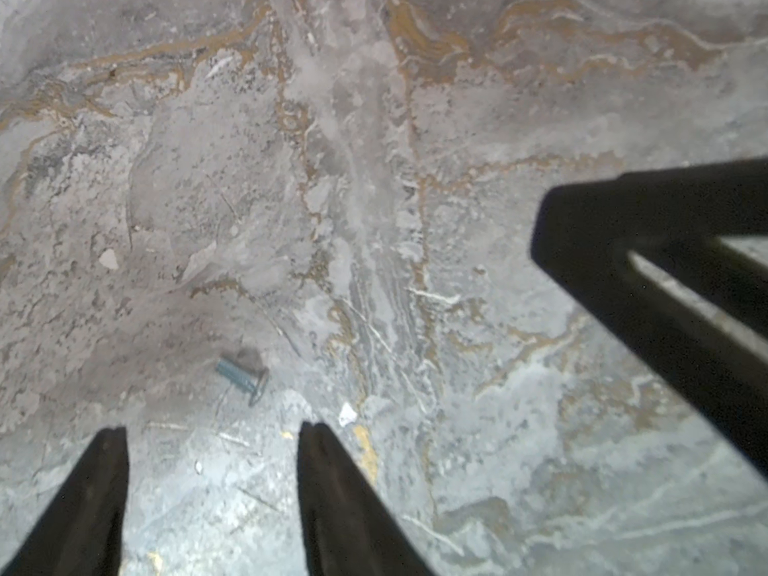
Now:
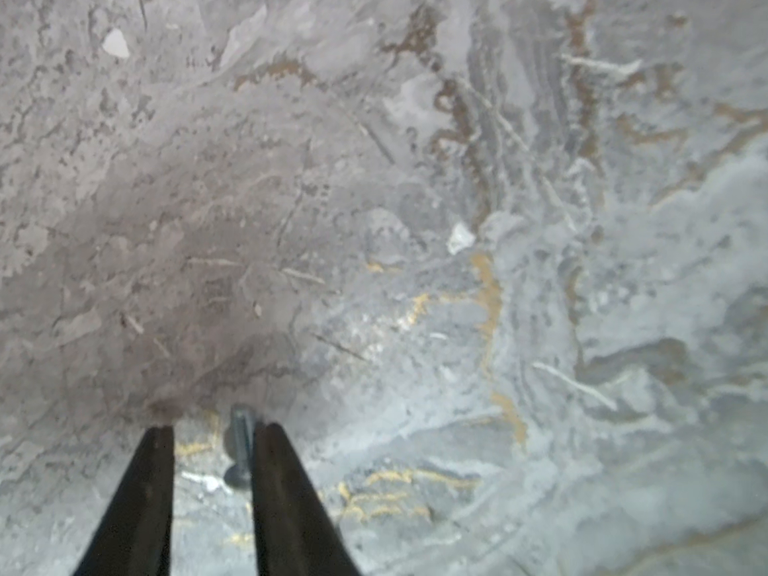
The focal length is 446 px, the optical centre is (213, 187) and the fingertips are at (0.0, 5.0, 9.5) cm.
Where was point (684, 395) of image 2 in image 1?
[509, 543]
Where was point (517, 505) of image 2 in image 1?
out of view
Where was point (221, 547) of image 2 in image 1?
out of view
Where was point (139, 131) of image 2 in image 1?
[119, 322]
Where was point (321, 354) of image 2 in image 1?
[245, 505]
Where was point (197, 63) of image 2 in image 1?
[165, 276]
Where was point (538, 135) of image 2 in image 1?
[397, 342]
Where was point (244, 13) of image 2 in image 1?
[200, 245]
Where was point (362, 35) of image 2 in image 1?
[279, 266]
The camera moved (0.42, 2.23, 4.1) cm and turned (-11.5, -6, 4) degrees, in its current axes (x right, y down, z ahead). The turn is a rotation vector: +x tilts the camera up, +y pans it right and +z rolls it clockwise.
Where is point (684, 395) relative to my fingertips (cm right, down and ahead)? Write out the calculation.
Same point in image 1: (509, 543)
Lens distortion: small
Corrected for the turn = (509, 543) rotated by (11.5, 6, -4) degrees = (559, 414)
Parallax in x = 559 − 684 = -125 px
Pixels from centre = 559 − 213 = 346 px
Depth = (focal length × move right − pixels from centre × move ahead) / parallax = (446 × 0.42 − 346 × 4.1) / (-125) = (187.32 − 1418.6) / (-125) = -1231.28 / (-125) = 9.9 cm
Right of the camera ≈ 10.6 cm
Down from the camera ≈ 4.3 cm
From the fingertips = (right, down, depth) − fingertips = (10.6, 4.3, 9.9) − (0.0, 5.0, 9.5) = (10.6, -0.7, 0.4) cm
Would closing now pinch that exact spot? no
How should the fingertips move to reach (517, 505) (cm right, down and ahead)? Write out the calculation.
Same point in image 1: out of view, so can't triangulate
Depth by eye ≈ 10.5 cm
Right of the camera ≈ 7.2 cm
Down from the camera ≈ 7.0 cm
From the fingertips = (right, down, depth) − fingertips = (7.2, 7.0, 10.5) − (0.0, 5.0, 9.5) = (7.2, 2.0, 1.0) cm
Would closing now pinch that exact spot? no
